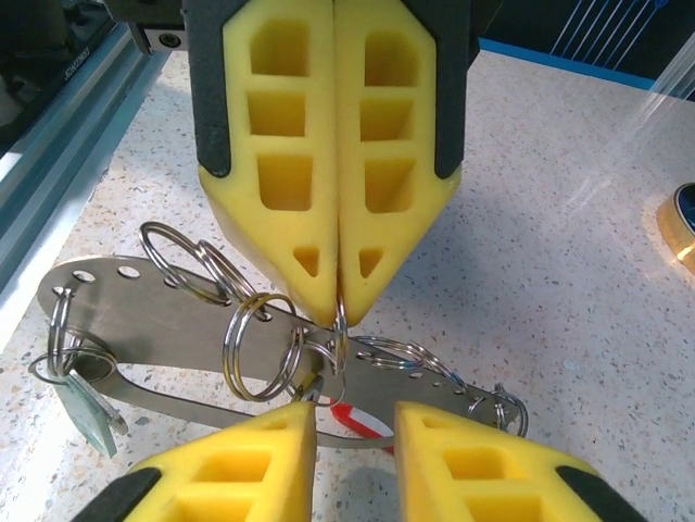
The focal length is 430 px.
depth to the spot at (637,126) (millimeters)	504
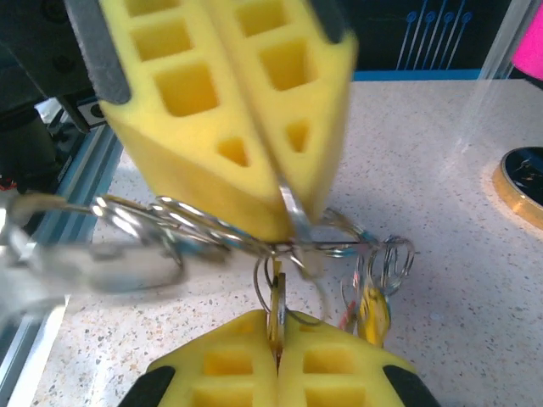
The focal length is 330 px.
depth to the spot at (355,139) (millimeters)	447
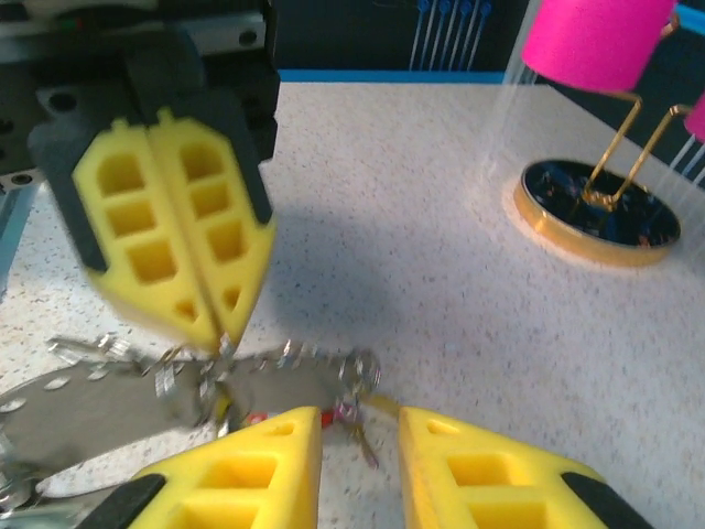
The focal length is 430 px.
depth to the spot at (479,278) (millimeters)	350
